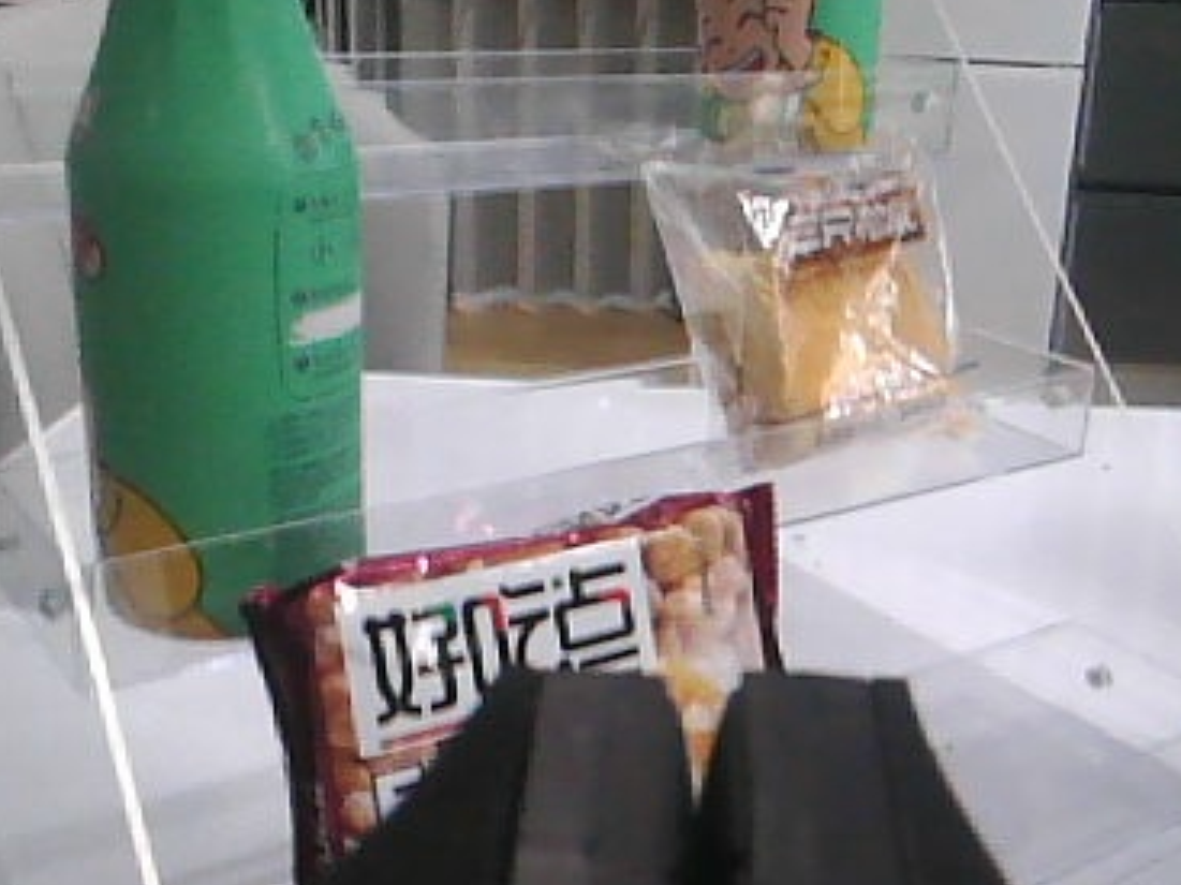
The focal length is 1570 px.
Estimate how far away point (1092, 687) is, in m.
0.598
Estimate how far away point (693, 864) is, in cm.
9.5
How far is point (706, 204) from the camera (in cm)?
50.4
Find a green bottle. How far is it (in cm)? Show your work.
Location: (210, 162)
Edge pixels: (69, 186), (355, 172)
Span in the image = √((355 − 69)² + (186 − 172)²) = 286 px
True span ≈ 6.3 cm
Depth = focal length × true span ÷ span in the image = 1570 × 6.3 ÷ 286 = 34.6 cm
